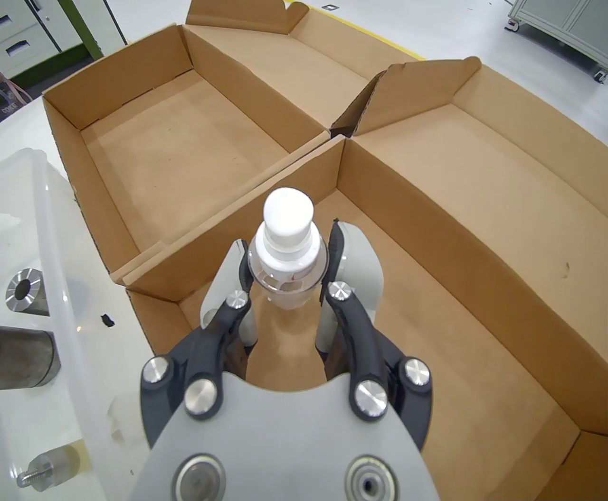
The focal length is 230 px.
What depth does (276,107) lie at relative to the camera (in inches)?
9.48

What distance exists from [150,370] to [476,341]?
23.4 centimetres

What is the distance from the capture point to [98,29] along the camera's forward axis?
1.155 metres

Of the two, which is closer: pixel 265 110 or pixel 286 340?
pixel 286 340

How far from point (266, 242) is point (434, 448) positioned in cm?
20.4

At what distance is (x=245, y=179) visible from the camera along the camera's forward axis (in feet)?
0.861

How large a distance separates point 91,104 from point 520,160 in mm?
556

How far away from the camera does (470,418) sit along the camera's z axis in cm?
16.3

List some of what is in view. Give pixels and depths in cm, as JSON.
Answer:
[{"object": "bin wall", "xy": [56, 266], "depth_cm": 12.8}]

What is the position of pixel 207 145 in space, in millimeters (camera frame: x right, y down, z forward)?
(-119, -121, 287)

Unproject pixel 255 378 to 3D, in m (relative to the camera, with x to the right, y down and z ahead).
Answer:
(-0.036, 0.113, 0.182)

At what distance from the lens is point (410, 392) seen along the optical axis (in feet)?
0.204

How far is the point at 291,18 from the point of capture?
0.391 meters

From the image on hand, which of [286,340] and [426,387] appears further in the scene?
[286,340]

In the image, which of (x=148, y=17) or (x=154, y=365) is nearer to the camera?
(x=154, y=365)

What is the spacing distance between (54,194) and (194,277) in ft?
0.401

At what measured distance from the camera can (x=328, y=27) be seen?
37.5cm

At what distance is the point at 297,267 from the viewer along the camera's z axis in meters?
0.094
